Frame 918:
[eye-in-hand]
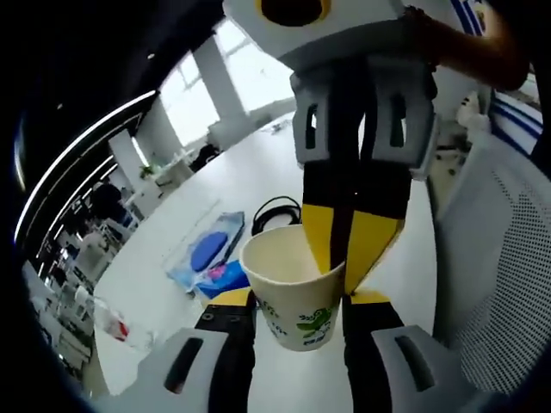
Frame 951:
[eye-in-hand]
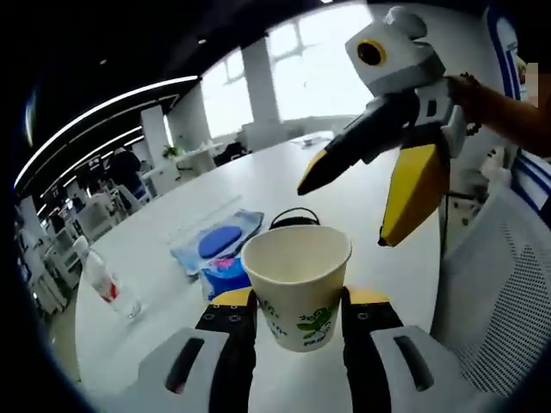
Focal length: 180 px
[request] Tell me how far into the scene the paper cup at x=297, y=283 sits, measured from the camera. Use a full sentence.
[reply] The distance from the camera to the paper cup at x=297, y=283 is 7.6 centimeters.
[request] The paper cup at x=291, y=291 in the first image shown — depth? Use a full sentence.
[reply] The range from the camera to the paper cup at x=291, y=291 in the first image shown is 7.8 centimeters.
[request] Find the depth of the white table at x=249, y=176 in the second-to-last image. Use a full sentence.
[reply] The white table at x=249, y=176 in the second-to-last image lies at roughly 61.6 centimeters from the camera.
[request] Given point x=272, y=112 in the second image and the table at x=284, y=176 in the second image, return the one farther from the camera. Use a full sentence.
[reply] Between point x=272, y=112 in the second image and the table at x=284, y=176 in the second image, the more distant from the lens is point x=272, y=112 in the second image.
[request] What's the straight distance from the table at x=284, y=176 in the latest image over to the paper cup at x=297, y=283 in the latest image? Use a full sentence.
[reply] A string stretched from the table at x=284, y=176 in the latest image to the paper cup at x=297, y=283 in the latest image would measure 63.1 centimeters.
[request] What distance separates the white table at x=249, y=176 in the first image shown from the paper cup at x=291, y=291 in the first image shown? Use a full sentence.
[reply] The white table at x=249, y=176 in the first image shown and the paper cup at x=291, y=291 in the first image shown are 58.0 centimeters apart.
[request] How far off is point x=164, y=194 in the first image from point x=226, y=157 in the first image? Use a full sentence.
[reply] Point x=226, y=157 in the first image and point x=164, y=194 in the first image are 401.8 centimeters apart.
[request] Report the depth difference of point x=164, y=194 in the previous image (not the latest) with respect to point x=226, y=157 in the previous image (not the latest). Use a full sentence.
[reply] Subtracting the depth of point x=226, y=157 in the previous image (not the latest) from that of point x=164, y=194 in the previous image (not the latest) gives 280.0 centimeters.
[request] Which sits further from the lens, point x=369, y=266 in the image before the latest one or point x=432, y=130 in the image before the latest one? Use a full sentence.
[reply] Out of point x=432, y=130 in the image before the latest one and point x=369, y=266 in the image before the latest one, the one further from the camera is point x=369, y=266 in the image before the latest one.
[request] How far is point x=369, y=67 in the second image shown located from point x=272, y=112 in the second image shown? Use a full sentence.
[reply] The vector from point x=369, y=67 in the second image shown to point x=272, y=112 in the second image shown has a length of 304.5 centimeters.
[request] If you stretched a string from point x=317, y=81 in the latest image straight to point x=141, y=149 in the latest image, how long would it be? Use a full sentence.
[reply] Measured point to point, point x=317, y=81 in the latest image and point x=141, y=149 in the latest image are 516.7 centimeters apart.
